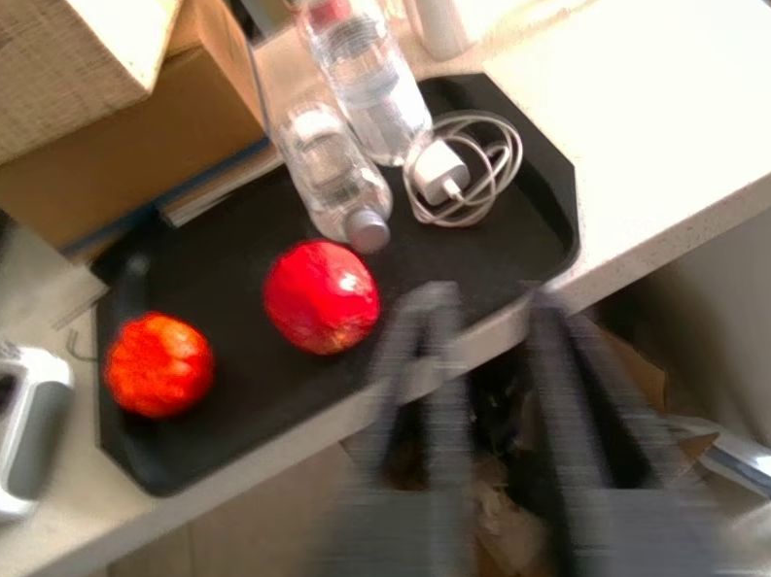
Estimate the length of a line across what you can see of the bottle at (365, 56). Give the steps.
True size ≈ 6.4 cm
Edge pixels: (325, 76), (397, 42)
Size in pixels = √((397 − 325)² + (76 − 42)²) = 80 px
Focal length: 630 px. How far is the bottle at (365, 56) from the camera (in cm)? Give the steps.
Distance from the camera = focal length × true size / size in pixels = 630 × 6.4 / 80 = 50.4 cm
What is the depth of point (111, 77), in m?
0.532
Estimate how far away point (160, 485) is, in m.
0.493
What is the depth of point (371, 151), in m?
0.566
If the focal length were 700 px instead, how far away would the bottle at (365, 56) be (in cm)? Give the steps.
Distance from the camera = focal length × true size / size in pixels = 700 × 6.4 / 80 = 56.0 cm
